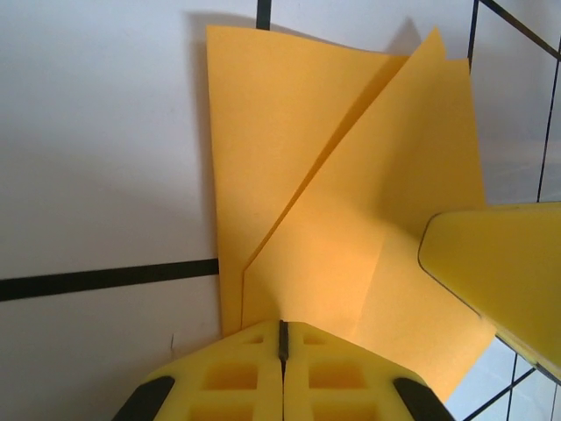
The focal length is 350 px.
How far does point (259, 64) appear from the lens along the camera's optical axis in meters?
0.079

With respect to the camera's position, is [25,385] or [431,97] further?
[431,97]

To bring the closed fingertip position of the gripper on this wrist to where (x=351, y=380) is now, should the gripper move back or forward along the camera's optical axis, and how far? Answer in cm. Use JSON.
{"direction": "back", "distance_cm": 2.2}

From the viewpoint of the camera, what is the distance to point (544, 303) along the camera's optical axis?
0.222ft

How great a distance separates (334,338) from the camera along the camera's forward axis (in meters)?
0.080

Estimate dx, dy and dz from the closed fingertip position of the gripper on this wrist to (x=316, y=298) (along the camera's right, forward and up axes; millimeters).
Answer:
(9, 3, 10)

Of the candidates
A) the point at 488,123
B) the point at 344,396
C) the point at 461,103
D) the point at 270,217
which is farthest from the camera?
the point at 488,123

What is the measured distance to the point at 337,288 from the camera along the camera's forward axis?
0.330ft

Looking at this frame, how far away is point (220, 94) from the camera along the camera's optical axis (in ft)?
0.249

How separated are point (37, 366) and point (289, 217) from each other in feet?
0.197

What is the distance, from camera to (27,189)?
60mm

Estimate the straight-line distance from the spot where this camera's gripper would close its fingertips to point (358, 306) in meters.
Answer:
0.027

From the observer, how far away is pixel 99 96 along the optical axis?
2.55 inches

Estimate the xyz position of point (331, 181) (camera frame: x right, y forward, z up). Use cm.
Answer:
(1.4, 9.4, 0.9)

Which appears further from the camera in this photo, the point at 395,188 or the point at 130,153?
the point at 395,188

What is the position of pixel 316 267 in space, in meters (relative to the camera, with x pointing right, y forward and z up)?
(0.010, 0.095, -0.015)

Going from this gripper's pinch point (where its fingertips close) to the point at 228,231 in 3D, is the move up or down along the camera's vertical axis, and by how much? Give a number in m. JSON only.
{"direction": "up", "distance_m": 0.030}

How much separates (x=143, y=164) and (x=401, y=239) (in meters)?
0.082

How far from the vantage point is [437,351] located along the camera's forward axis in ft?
0.436

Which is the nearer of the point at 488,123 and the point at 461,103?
the point at 461,103

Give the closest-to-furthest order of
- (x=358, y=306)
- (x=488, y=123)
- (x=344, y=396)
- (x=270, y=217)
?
1. (x=344, y=396)
2. (x=270, y=217)
3. (x=358, y=306)
4. (x=488, y=123)

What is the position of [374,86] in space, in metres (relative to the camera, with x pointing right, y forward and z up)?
(0.028, 0.100, 0.037)

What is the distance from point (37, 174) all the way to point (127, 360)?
0.042 metres

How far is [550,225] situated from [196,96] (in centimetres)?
7.9

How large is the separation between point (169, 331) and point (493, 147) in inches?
6.35

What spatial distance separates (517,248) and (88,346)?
0.303ft

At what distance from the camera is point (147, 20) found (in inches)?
2.67
